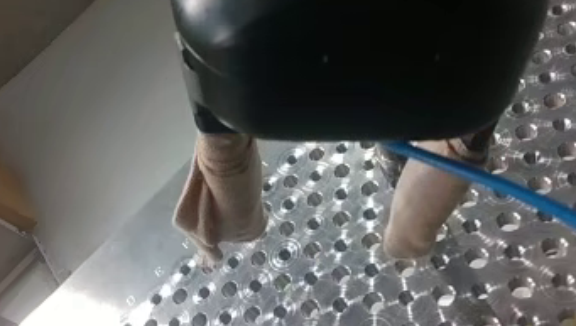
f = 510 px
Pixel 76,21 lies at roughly 221 centimeters from the camera.
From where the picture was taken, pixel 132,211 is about 137 centimeters away.
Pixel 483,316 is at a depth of 19 centimeters.
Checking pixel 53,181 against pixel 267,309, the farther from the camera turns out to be pixel 53,181.
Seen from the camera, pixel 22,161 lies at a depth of 174 centimeters.
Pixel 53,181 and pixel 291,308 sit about 154 centimeters from each other.
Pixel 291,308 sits 22 centimeters from the camera.
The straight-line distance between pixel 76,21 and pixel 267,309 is 227 centimeters.
